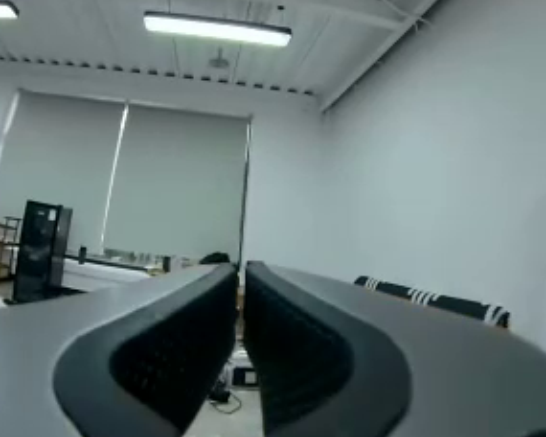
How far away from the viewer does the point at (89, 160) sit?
3.11 m
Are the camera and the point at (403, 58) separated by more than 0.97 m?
Yep
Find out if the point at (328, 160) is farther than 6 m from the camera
Nope
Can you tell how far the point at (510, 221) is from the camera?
1.36 m
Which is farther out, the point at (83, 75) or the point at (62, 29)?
The point at (83, 75)
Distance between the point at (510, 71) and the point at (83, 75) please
4.23 m
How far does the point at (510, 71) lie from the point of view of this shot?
1.22 m
